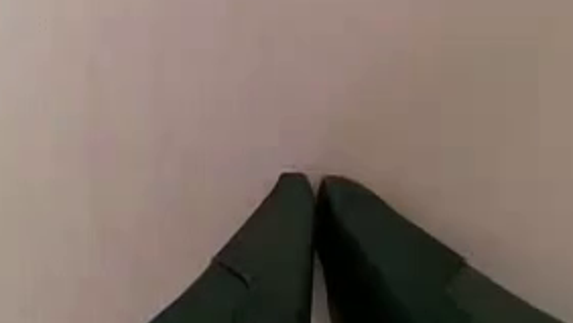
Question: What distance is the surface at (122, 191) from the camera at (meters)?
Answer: 0.100 meters

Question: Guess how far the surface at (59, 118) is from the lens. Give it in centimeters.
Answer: 9.9 centimeters

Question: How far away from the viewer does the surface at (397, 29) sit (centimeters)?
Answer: 10.5 centimeters

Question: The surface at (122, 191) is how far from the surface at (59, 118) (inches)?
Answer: 0.6 inches

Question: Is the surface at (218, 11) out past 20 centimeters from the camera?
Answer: No

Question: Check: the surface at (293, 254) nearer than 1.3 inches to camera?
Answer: No

